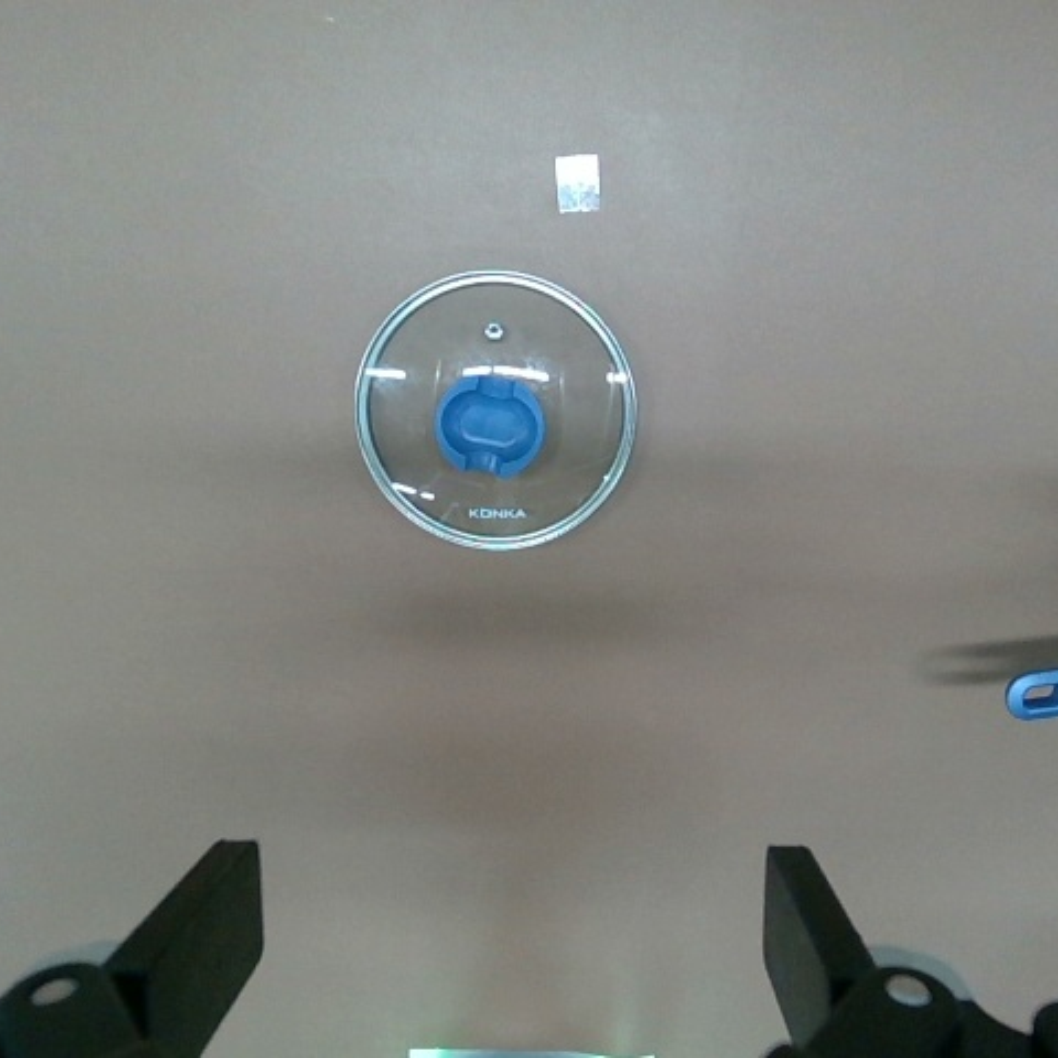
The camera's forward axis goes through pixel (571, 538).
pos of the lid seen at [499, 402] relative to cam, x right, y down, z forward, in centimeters (-3.9, -7.4, 46.6)
